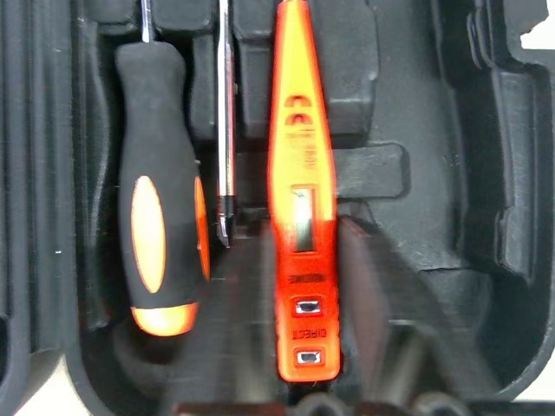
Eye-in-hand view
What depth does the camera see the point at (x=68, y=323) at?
About 8.8 centimetres.
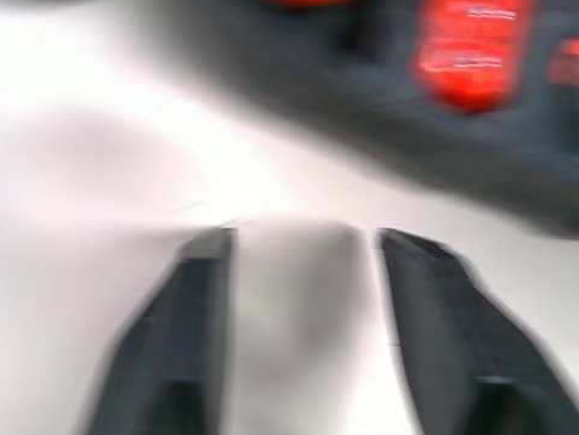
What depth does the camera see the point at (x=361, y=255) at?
About 10.9 centimetres.
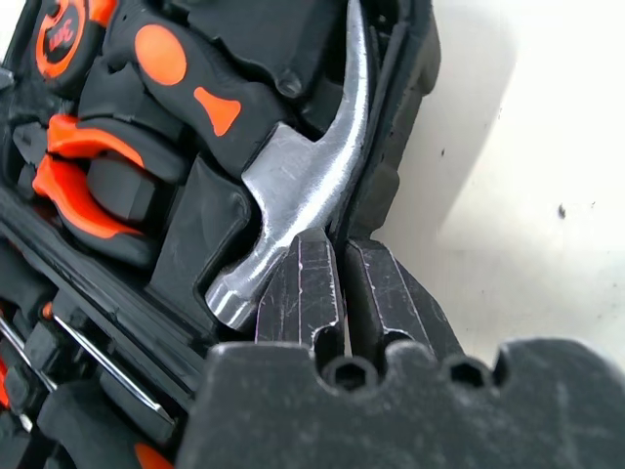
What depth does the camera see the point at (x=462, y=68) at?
About 13.3 centimetres.
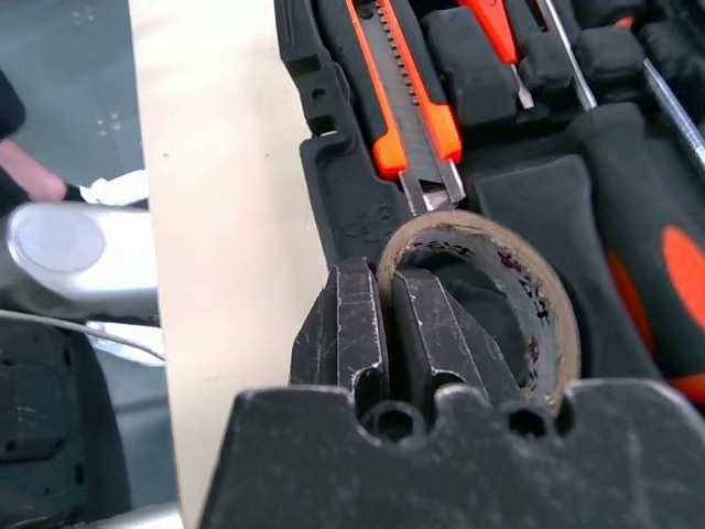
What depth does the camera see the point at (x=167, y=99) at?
About 19.2 centimetres.
